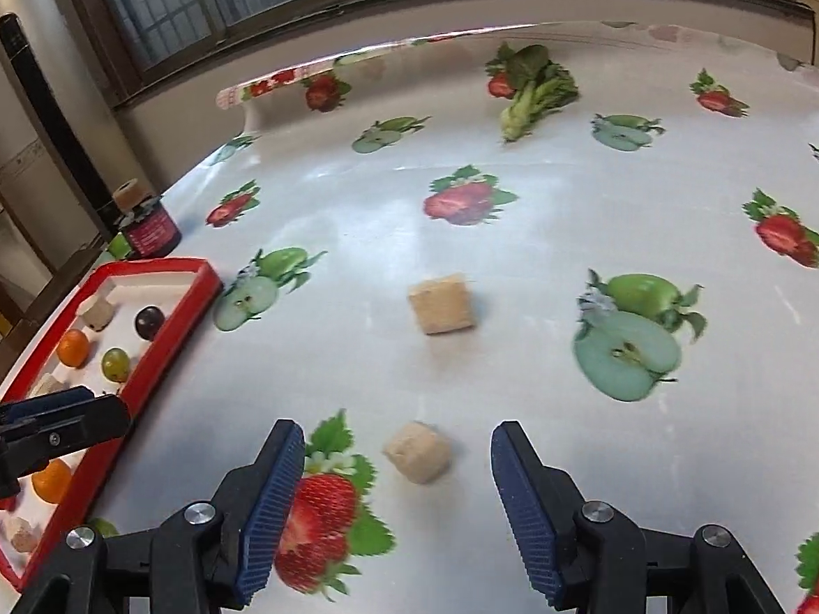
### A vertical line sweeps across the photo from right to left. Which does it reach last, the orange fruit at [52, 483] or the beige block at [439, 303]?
the orange fruit

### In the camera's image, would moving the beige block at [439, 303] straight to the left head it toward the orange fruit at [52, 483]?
yes

